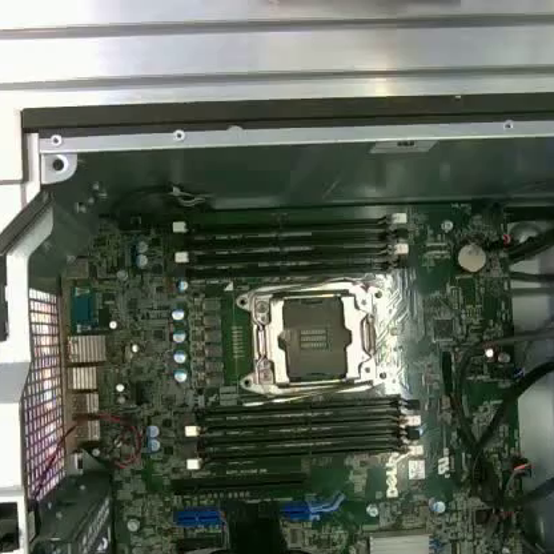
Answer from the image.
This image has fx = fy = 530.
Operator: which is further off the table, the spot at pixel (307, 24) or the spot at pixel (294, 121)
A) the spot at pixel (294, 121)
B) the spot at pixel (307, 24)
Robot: A) the spot at pixel (294, 121)
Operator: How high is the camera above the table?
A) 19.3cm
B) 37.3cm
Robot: B) 37.3cm
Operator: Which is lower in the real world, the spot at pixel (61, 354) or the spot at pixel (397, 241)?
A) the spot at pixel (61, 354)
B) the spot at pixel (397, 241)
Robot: B) the spot at pixel (397, 241)
